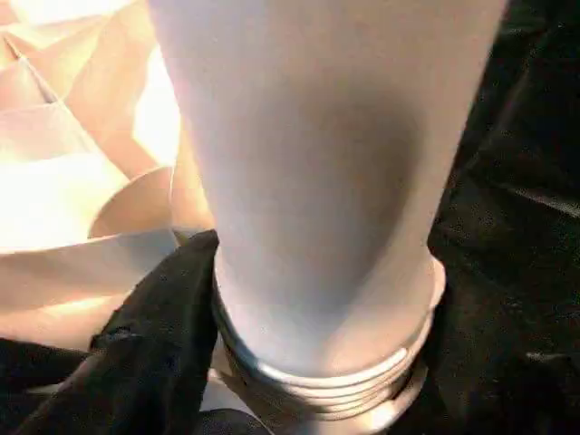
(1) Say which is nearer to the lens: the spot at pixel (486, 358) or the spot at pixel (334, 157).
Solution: The spot at pixel (334, 157)
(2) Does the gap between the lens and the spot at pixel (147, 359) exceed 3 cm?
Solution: Yep
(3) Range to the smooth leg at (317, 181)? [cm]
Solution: Approx. 4.6 cm
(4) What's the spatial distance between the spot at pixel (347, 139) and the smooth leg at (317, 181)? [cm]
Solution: Approx. 0.7 cm
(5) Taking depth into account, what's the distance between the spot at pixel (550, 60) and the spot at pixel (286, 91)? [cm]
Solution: Approx. 28.4 cm
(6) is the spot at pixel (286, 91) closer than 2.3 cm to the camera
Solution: Nope
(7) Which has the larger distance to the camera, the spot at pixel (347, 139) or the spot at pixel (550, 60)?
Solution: The spot at pixel (550, 60)
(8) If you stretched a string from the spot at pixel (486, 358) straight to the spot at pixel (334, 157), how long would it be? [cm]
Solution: Approx. 4.9 cm
